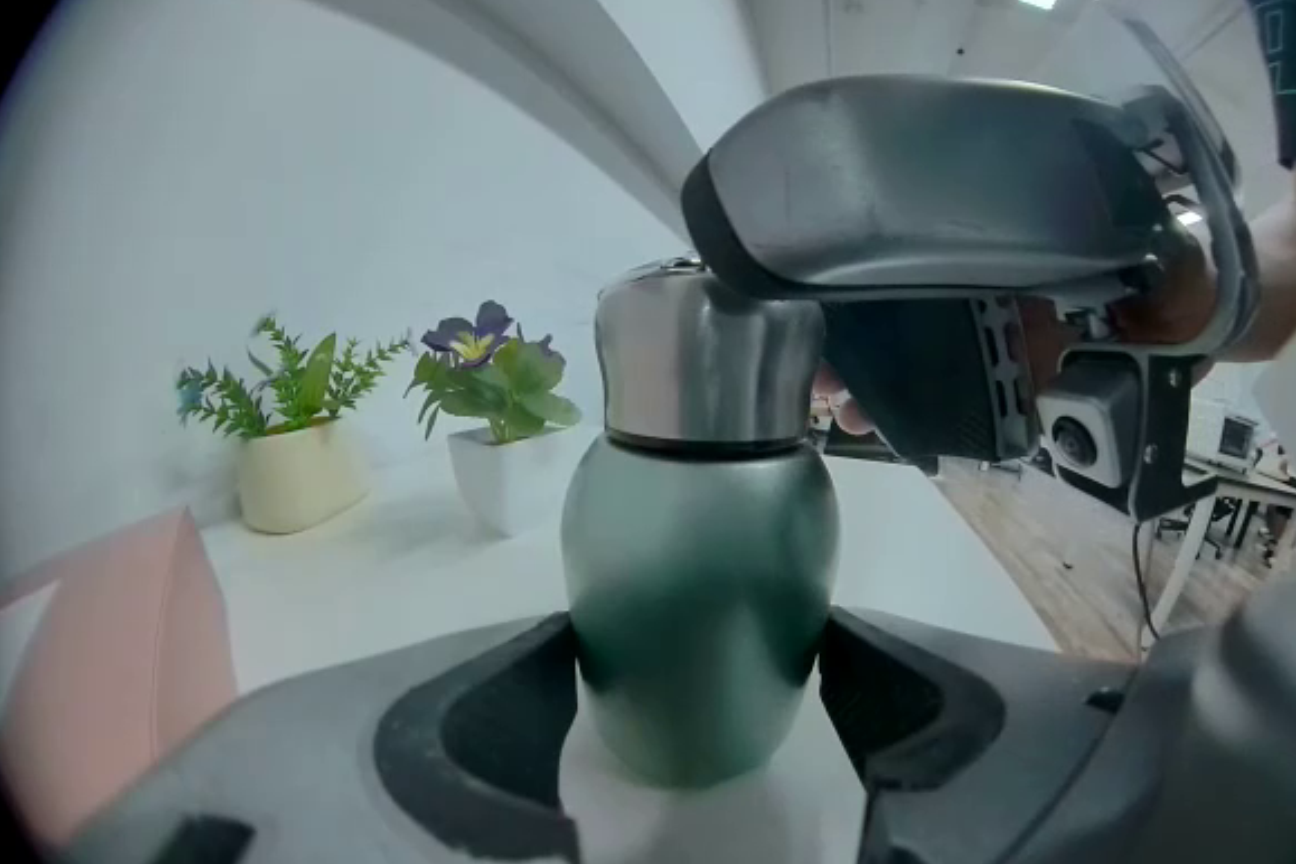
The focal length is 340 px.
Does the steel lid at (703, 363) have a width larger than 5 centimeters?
No

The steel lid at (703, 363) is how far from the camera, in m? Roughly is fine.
The depth of the steel lid at (703, 363) is 0.06 meters.

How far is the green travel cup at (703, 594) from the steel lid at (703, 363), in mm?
Straight-line distance, the green travel cup at (703, 594) to the steel lid at (703, 363): 40 millimeters.

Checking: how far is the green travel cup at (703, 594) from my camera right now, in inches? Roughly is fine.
Seen from the camera, the green travel cup at (703, 594) lies at a depth of 2 inches.

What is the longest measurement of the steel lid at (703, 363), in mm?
The maximum extent of the steel lid at (703, 363) is roughly 42 millimeters.

